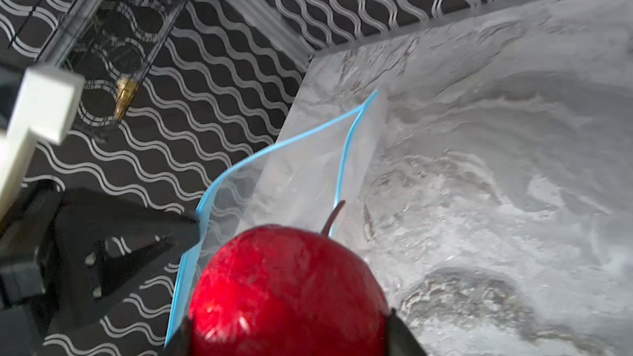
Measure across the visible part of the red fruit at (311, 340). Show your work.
Physical size ~ 4.8 cm
Edge pixels: (193, 334), (385, 345)
Apparent size = sqrt((385 - 193)**2 + (345 - 334)**2) = 192 px
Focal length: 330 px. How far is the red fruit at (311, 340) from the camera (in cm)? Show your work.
Depth = focal length * physical size / apparent size = 330 * 4.8 / 192 = 8.2 cm
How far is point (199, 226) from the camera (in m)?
0.22
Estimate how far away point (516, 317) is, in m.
0.27
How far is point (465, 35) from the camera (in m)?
0.44
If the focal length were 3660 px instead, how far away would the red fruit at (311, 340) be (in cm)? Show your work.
Depth = focal length * physical size / apparent size = 3660 * 4.8 / 192 = 91.5 cm
